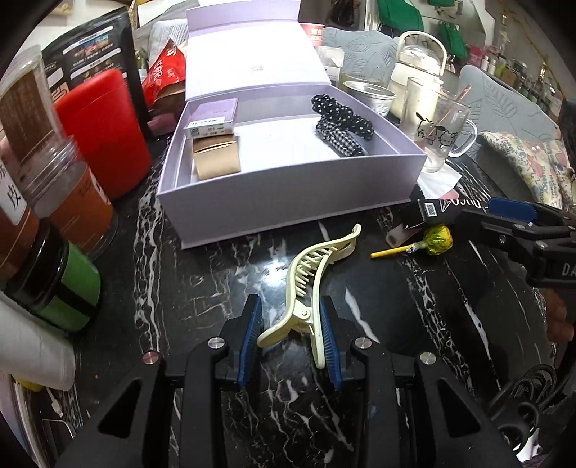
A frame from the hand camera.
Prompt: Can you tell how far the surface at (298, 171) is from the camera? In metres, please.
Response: 0.141 m

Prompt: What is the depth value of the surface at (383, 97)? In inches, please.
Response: 10.8 in

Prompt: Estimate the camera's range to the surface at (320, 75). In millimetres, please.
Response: 273 mm

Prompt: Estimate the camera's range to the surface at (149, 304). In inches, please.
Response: 5.5 in

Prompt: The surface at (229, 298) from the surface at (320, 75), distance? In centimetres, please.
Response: 34.2 cm

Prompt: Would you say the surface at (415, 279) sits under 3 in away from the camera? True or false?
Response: False

